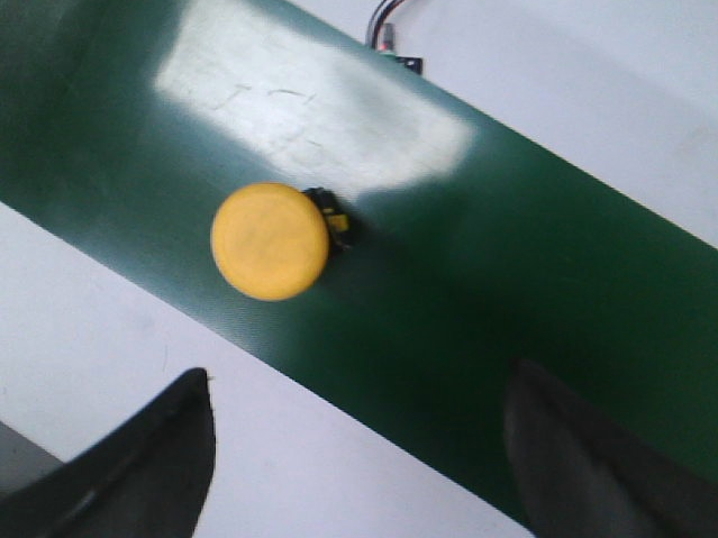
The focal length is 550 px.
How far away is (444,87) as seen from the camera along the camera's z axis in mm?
302

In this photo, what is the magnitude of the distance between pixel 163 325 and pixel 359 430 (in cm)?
13.3

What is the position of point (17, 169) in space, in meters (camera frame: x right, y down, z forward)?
(-0.158, -0.046, 0.257)

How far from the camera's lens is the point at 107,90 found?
0.25 meters

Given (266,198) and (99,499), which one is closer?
(99,499)

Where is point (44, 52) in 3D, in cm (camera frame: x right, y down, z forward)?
(-14.3, -9.9, 25.1)

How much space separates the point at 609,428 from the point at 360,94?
0.19m

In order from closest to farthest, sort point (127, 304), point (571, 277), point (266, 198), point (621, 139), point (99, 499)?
point (99, 499)
point (266, 198)
point (571, 277)
point (621, 139)
point (127, 304)

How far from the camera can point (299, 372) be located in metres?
0.26

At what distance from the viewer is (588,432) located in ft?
0.28

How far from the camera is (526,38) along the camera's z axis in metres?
0.30

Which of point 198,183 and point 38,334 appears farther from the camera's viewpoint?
point 38,334

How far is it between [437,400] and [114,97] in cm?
20.2

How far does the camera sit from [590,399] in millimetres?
251

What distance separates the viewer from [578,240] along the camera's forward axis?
0.797ft

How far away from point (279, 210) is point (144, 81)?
0.404ft

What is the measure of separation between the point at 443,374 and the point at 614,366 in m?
0.07

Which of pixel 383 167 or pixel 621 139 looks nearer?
pixel 383 167

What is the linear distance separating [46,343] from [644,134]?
36.4cm

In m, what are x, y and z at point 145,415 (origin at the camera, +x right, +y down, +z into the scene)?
(-0.035, 0.024, 0.091)

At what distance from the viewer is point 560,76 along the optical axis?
300 millimetres

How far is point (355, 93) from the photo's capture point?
24.2 centimetres

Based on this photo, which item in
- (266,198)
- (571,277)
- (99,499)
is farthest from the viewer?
(571,277)
